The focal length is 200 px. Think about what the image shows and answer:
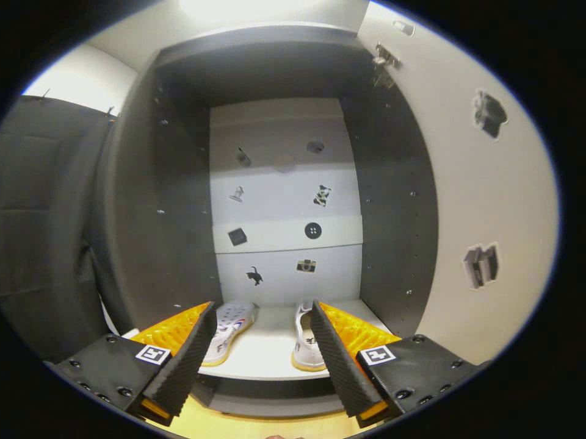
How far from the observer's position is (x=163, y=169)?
0.762 ft

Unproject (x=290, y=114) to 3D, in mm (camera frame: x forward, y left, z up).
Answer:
(441, -1, 305)

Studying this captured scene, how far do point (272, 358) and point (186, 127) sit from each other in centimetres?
48.2

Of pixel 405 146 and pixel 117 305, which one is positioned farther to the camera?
pixel 117 305

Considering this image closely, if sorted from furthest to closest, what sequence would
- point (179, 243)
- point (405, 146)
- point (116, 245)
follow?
point (179, 243)
point (405, 146)
point (116, 245)

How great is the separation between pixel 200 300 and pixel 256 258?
0.17 m

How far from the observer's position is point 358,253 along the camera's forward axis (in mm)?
442

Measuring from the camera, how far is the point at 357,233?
0.44m

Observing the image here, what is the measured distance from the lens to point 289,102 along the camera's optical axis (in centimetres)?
44.0

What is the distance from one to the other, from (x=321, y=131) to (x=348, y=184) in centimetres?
16.3

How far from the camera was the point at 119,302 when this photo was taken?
1.582ft

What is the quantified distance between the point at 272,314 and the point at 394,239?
302mm

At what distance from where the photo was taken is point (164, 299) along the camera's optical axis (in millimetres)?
198

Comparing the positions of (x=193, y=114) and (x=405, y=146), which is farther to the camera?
(x=193, y=114)

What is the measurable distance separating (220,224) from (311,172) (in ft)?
0.80

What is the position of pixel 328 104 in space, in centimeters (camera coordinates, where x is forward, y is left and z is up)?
(44.1, -10.4, 34.8)

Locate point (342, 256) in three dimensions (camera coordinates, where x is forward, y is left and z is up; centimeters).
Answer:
(43.8, -11.3, -9.6)

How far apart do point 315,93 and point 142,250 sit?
0.52 meters

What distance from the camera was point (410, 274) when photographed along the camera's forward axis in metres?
0.23

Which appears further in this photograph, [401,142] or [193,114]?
[193,114]

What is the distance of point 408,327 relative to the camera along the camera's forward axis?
0.21 m

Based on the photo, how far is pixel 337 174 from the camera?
1.449 feet

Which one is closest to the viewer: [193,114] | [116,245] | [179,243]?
[116,245]
